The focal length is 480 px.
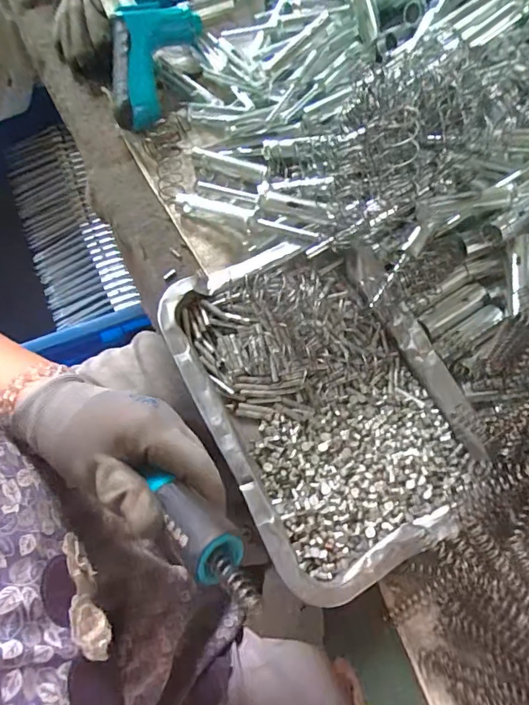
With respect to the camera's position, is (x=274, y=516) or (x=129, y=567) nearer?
(x=274, y=516)

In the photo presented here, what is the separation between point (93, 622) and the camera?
0.956ft

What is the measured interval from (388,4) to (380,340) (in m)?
0.370

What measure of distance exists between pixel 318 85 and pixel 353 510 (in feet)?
1.235

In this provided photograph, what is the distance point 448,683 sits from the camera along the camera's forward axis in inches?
12.34

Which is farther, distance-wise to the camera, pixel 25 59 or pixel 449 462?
pixel 25 59

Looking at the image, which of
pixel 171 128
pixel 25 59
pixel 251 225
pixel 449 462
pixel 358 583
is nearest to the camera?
pixel 358 583

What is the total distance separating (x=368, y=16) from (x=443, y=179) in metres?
0.216

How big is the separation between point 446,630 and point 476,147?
361 millimetres

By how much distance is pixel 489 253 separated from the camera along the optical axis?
41.5 centimetres

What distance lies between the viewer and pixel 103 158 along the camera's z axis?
17.60 inches

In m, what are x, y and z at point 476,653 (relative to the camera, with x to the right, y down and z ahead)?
(0.141, 0.201, 0.320)

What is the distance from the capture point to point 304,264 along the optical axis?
400 millimetres

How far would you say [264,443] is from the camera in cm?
36.1

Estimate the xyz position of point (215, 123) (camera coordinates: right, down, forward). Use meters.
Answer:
(-0.045, -0.212, 0.446)

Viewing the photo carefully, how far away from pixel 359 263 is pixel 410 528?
0.210 meters

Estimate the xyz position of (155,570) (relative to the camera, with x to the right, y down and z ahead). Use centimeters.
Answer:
(-9.1, 18.3, 40.3)

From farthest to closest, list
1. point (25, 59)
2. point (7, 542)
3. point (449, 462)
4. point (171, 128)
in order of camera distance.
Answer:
point (25, 59) → point (171, 128) → point (449, 462) → point (7, 542)

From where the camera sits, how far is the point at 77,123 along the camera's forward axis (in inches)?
18.22

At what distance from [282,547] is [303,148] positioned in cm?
32.8

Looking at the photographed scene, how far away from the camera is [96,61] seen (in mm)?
458

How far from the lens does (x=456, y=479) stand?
0.357m

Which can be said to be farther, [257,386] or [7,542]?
[257,386]
